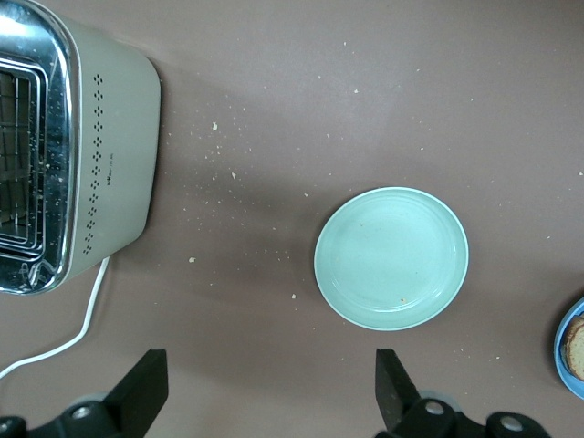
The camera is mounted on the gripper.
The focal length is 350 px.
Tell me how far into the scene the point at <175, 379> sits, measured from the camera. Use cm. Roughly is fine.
About 55 cm.
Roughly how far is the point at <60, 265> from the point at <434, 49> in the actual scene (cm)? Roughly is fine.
About 46 cm.
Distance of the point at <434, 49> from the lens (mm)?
About 415 mm.
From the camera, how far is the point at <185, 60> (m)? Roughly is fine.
About 0.43 m.
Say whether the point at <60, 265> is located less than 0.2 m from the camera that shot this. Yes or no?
No.
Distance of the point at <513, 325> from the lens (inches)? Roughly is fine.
About 20 in.
